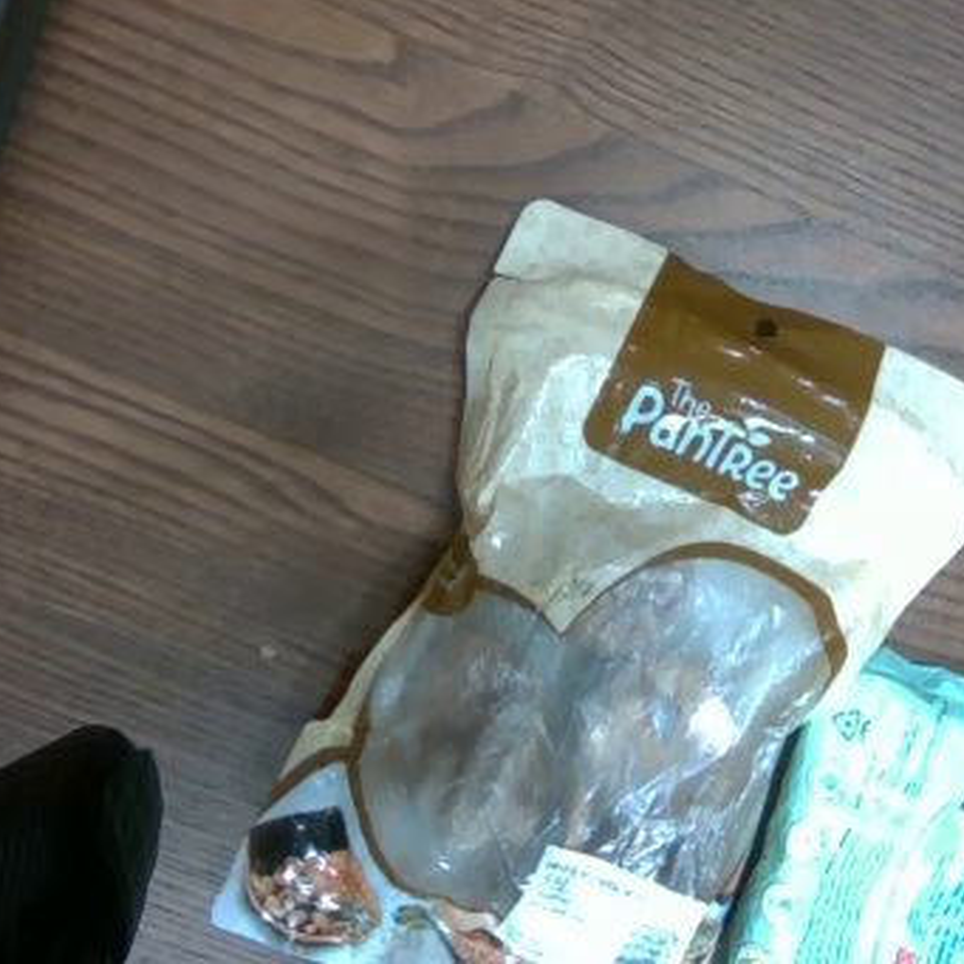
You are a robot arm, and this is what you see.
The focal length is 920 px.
Input: If the teal packet near (911,781) and the Pantree pouch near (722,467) swapped places, would the teal packet near (911,781) end up farther right in the picture?
A) no B) yes
Output: A
Input: Turn the picture a quarter turn clockwise: would the Pantree pouch be below or above the teal packet near (911,781)?
A) below B) above
Output: B
